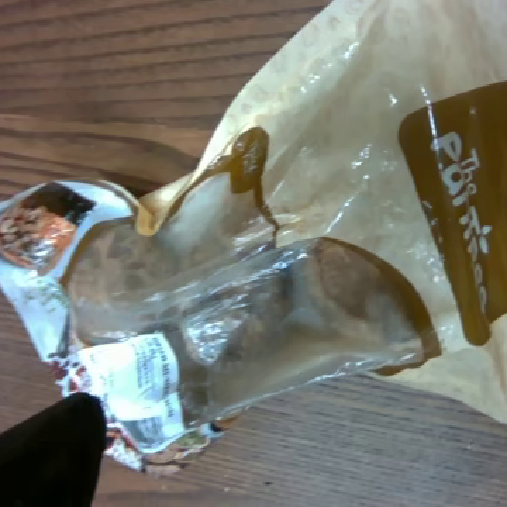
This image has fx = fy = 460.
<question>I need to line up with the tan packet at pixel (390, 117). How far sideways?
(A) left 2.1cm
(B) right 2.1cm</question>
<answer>B</answer>
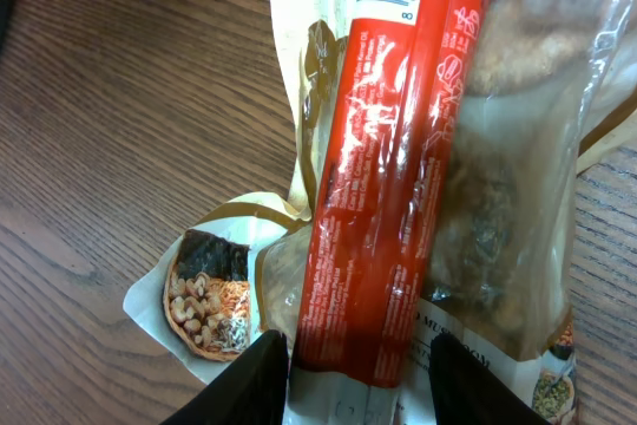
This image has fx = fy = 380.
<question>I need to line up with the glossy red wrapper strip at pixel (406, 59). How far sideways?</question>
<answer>right 1.0cm</answer>
